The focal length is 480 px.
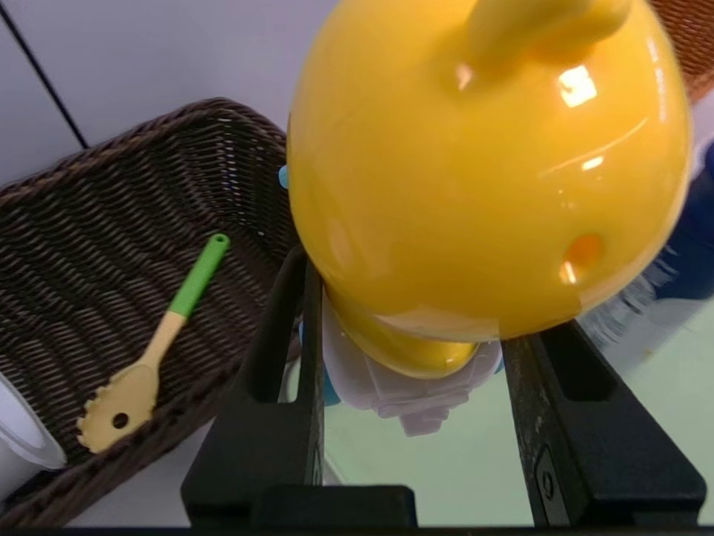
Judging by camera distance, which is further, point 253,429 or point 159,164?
point 159,164

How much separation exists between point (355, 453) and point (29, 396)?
221 mm

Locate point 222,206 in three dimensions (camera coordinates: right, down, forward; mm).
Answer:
(-109, -50, 392)

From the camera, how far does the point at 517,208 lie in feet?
0.228

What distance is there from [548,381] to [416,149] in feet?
0.168

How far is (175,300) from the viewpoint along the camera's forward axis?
1.138ft

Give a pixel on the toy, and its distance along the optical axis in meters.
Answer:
(488, 164), 0.069 meters

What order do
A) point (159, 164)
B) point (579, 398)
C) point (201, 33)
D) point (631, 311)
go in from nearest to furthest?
point (579, 398)
point (631, 311)
point (201, 33)
point (159, 164)

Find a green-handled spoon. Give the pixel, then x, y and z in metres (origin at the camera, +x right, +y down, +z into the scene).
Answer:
(152, 349), at (-0.137, 0.055, 0.323)

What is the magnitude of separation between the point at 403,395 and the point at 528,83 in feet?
0.350

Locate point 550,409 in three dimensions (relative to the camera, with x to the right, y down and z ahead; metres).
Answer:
(0.035, 0.026, 0.087)

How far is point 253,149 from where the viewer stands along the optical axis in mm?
343

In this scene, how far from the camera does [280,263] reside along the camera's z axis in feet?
1.235

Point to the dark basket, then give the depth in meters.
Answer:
[41, 223], 0.312 meters

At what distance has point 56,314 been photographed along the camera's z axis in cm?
35.1

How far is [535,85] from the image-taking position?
6.6cm

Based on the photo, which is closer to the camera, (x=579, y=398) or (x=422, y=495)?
(x=579, y=398)

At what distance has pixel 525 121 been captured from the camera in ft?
0.220

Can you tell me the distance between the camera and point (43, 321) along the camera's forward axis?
13.70 inches

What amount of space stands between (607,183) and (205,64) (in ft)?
1.055
